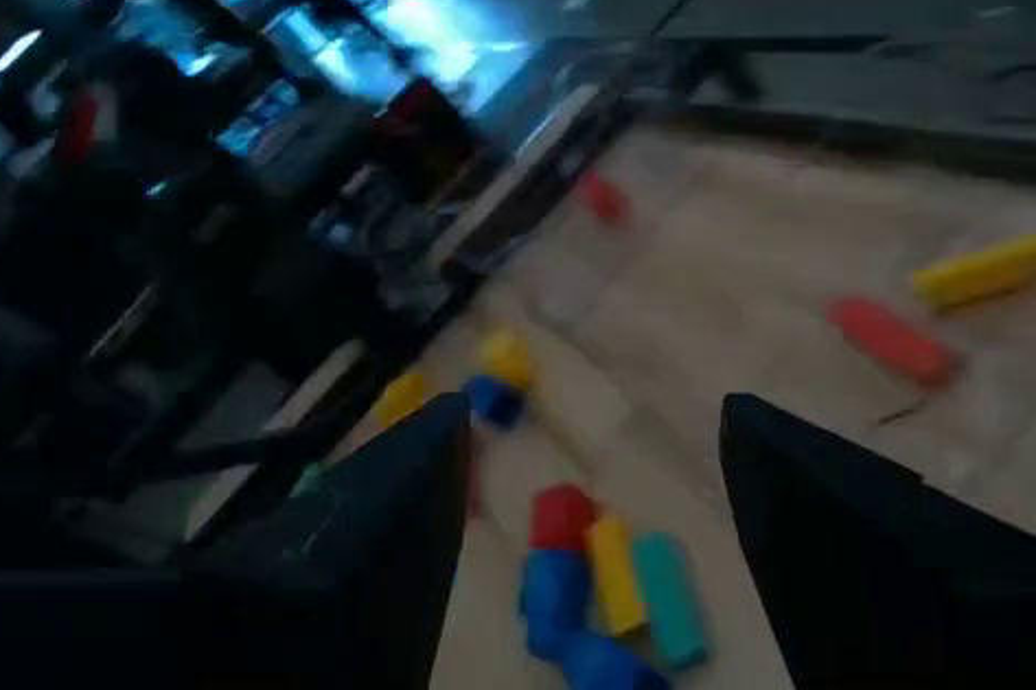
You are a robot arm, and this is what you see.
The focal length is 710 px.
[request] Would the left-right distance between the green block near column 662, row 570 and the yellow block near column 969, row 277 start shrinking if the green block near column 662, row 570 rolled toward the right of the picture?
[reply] yes
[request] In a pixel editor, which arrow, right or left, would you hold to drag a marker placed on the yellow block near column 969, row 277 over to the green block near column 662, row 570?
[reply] left
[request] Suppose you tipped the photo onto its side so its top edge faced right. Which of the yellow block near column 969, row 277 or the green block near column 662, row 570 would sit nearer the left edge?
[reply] the green block
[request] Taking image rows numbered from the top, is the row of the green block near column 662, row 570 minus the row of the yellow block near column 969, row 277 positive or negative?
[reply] positive
